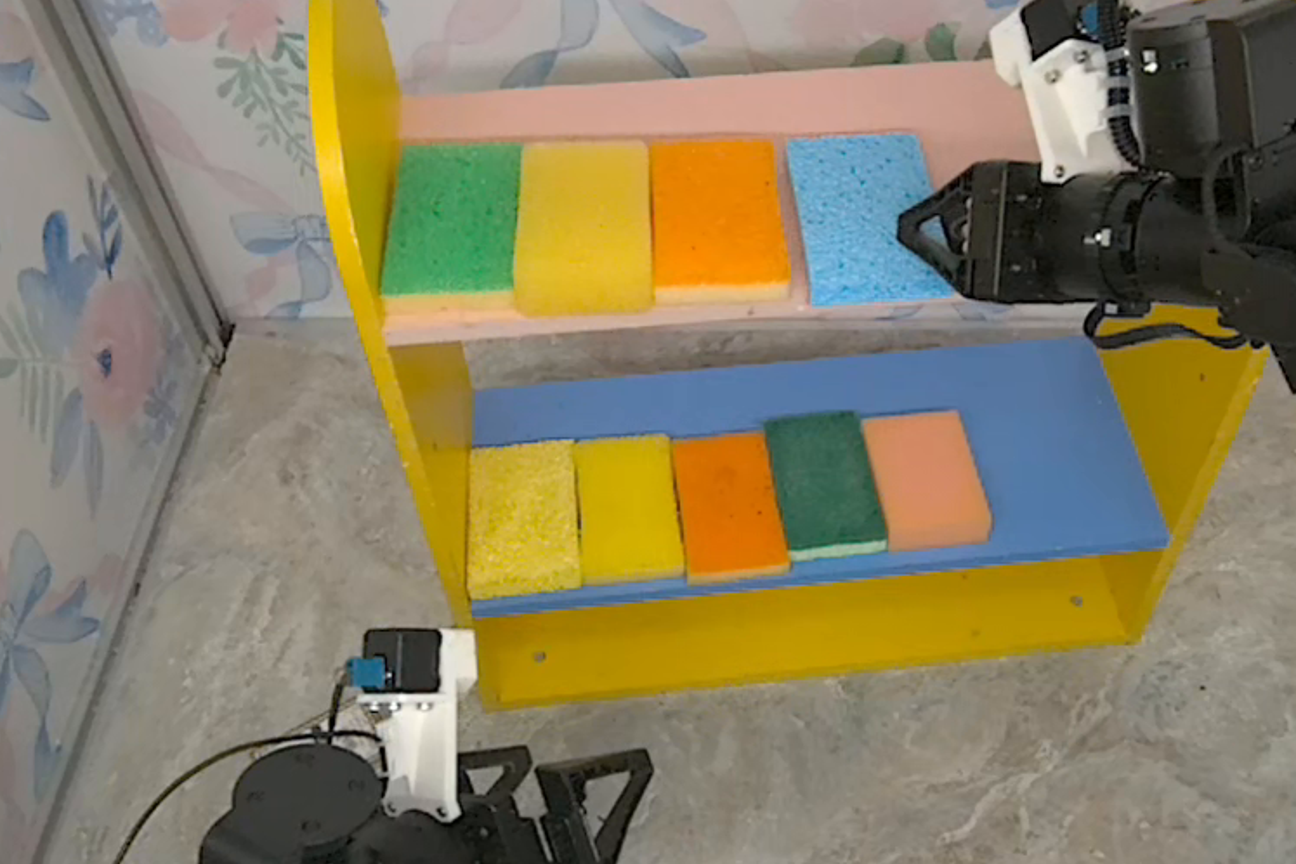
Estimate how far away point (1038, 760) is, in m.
0.958
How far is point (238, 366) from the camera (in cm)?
122.1
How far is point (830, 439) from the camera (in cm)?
94.0
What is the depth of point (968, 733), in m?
0.972
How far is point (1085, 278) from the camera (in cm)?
58.7
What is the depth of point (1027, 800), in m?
0.938
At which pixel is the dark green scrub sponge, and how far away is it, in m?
(821, 464), 0.924 m
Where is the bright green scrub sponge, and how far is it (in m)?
(450, 217), 0.687 m
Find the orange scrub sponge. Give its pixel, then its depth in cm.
(726, 495), 91.0 cm
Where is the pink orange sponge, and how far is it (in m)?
(930, 490), 0.911 m
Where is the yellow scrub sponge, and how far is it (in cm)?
(630, 486), 91.7 cm
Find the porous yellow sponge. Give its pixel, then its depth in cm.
(523, 495), 91.1 cm
